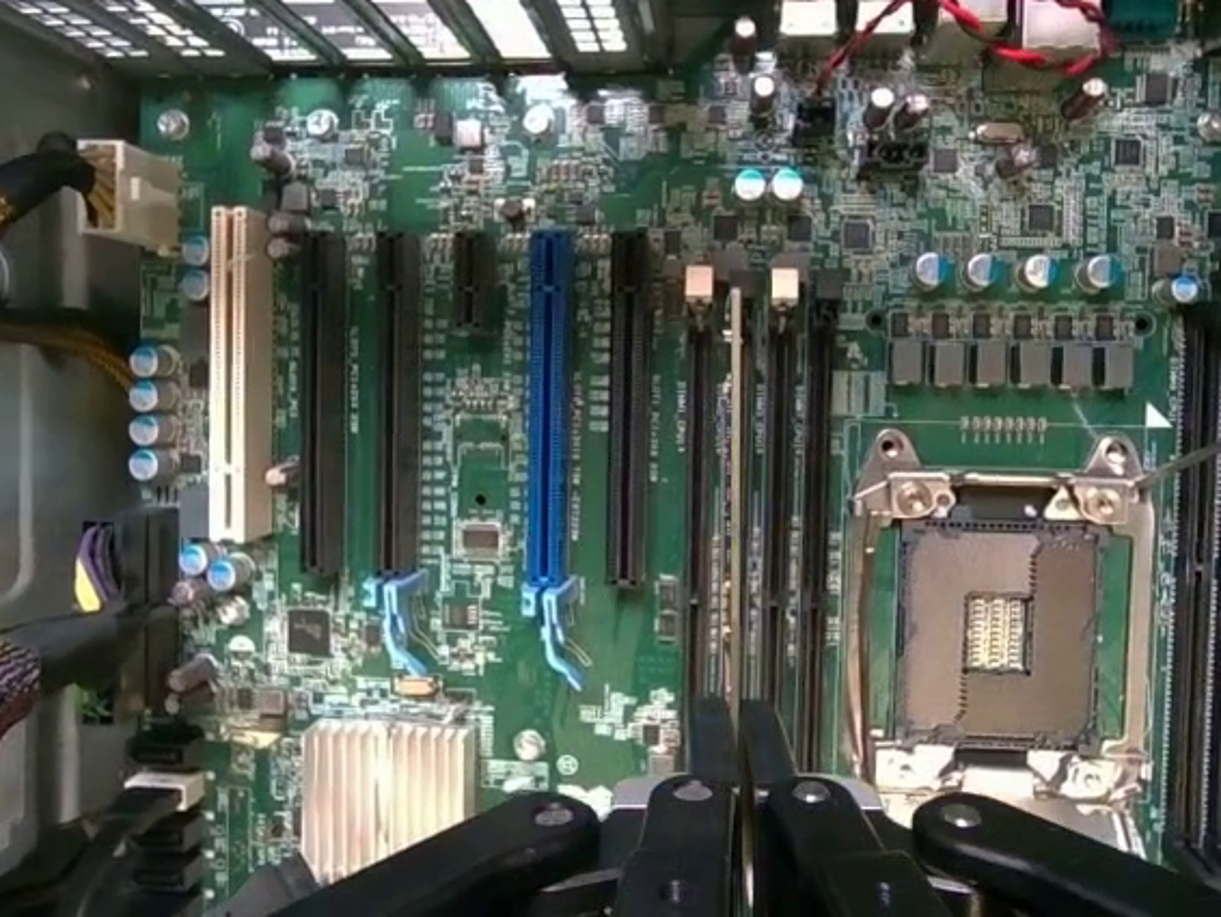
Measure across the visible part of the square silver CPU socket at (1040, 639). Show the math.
Physical size ≈ 6.7 cm
Edge pixels: (884, 635), (1150, 643)
Apparent size = √((1150 - 884)² + (643 - 635)²) = 266 px
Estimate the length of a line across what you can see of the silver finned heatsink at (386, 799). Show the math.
Physical size ≈ 4.5 cm
Edge pixels: (303, 799), (475, 799)
Apparent size = 475 - 303 = 172 px
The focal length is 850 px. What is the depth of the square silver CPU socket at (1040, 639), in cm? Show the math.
Distance from the camera = focal length · physical size / apparent size = 850 · 6.7 / 266 = 21.4 cm
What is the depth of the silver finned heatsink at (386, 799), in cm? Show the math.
Distance from the camera = focal length · physical size / apparent size = 850 · 4.5 / 172 = 22.2 cm
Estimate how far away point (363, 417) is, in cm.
22.7
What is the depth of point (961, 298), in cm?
21.6
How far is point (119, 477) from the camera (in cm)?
22.9
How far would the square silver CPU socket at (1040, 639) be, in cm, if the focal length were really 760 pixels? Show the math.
Distance from the camera = focal length · physical size / apparent size = 760 · 6.7 / 266 = 19.1 cm
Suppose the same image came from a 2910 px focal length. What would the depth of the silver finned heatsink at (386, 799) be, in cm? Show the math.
Distance from the camera = focal length · physical size / apparent size = 2910 · 4.5 / 172 = 76.1 cm
